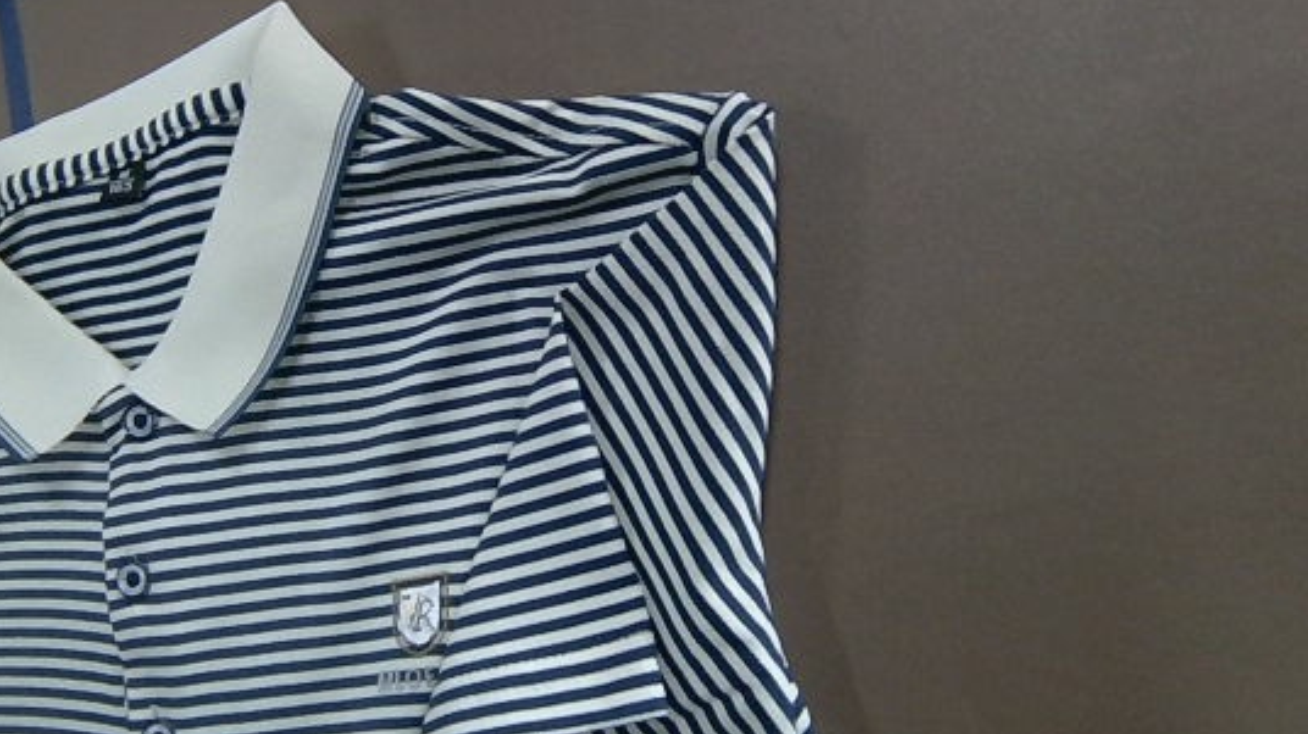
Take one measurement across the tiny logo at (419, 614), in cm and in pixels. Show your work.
Physical size: about 2.1 cm
Edge pixels: (419, 579), (419, 654)
Apparent size = 654 - 579 = 75 px
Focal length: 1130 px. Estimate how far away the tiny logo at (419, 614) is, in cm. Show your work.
Depth = focal length * physical size / apparent size = 1130 * 2.1 / 75 = 31.6 cm
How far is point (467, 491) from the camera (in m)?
0.317
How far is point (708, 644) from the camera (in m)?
0.273
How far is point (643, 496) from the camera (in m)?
0.288
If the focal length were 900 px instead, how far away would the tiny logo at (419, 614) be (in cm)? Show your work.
Depth = focal length * physical size / apparent size = 900 * 2.1 / 75 = 25.2 cm
